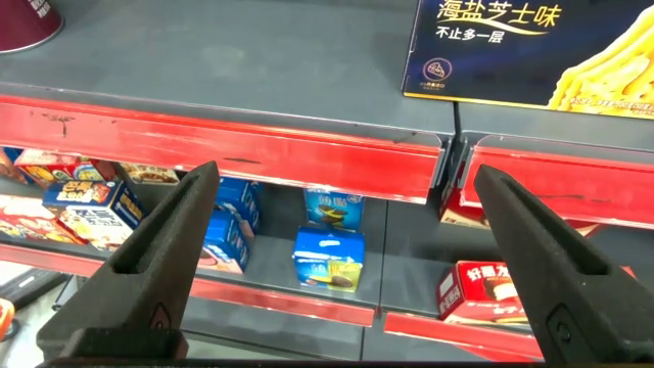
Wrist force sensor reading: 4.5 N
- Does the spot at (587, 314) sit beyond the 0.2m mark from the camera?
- No
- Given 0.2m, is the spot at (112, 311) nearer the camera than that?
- Yes
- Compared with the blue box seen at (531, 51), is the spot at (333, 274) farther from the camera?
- Yes
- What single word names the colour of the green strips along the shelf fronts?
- Red
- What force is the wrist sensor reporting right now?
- The wrist sensor is reporting a force of 4.5 N.
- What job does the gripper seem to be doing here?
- It seems to be picking or placing boxed goods on a store shelf.
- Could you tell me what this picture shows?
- A dark two-jawed gripper is in front of grey store shelves with red edges, which hold small red and blue boxes of packaged goods.
